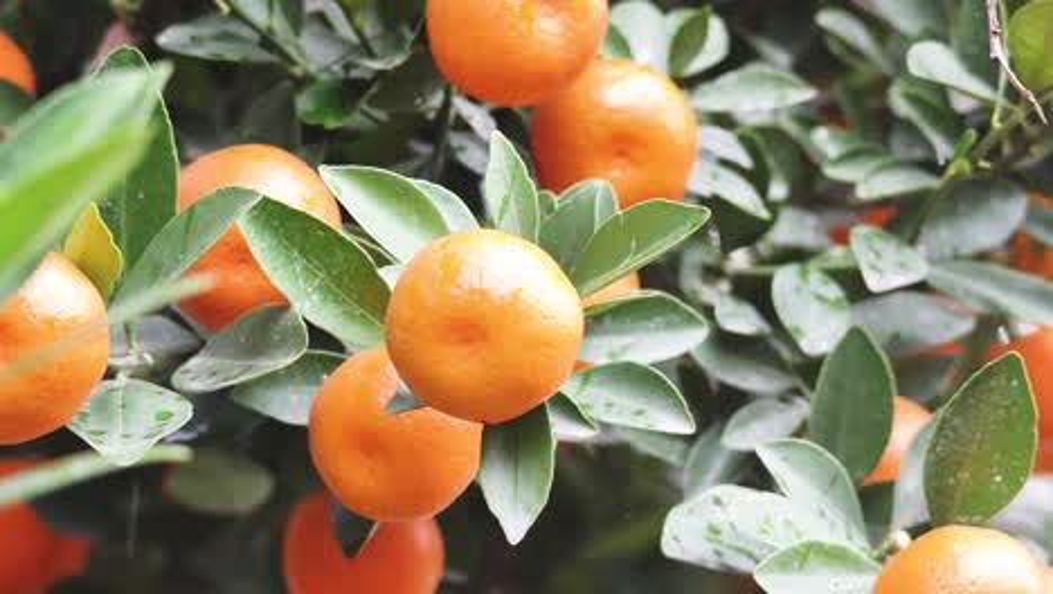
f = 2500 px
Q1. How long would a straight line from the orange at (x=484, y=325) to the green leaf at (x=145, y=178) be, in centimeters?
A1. Best guess: 11.2 cm.

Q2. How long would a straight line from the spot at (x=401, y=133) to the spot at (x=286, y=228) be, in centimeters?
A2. Best guess: 10.1 cm.

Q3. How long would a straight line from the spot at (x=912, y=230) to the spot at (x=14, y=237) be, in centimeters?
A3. Best guess: 39.5 cm.

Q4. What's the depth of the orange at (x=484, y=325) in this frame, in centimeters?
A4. 56.3 cm or so.

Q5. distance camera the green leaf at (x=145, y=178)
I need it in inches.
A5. Close to 24.6 in.

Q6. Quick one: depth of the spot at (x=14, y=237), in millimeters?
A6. Approximately 423 mm.

